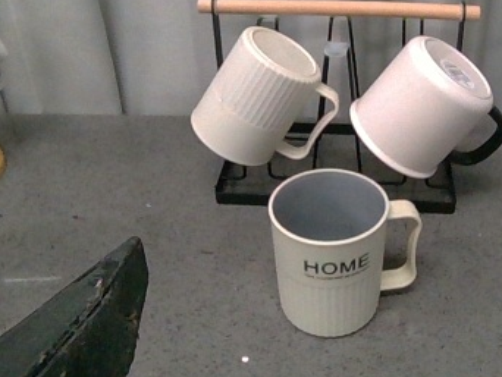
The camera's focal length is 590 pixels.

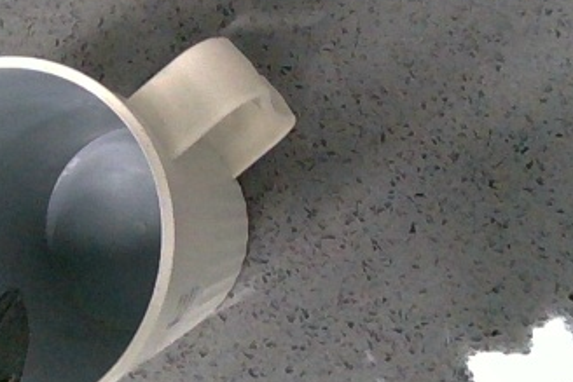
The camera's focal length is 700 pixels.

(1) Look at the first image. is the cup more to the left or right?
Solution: right
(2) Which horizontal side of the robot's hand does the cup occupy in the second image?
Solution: left
